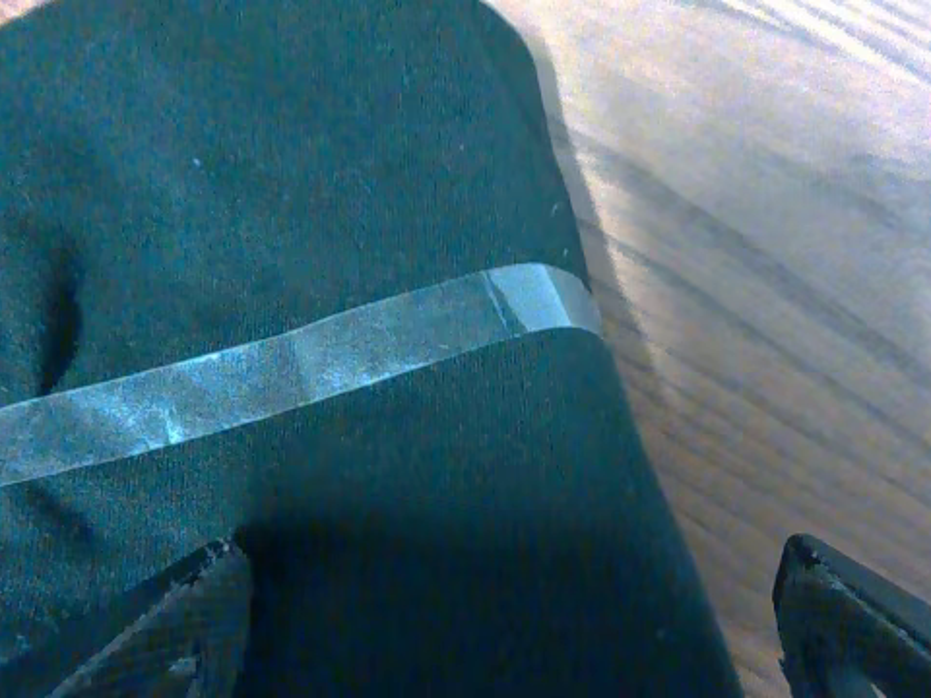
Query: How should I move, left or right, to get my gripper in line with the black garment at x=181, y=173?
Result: left
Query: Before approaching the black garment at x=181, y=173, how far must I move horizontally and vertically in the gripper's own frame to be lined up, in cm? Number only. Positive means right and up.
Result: (-5.4, 5.2)
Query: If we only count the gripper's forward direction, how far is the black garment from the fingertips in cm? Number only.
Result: 3.9
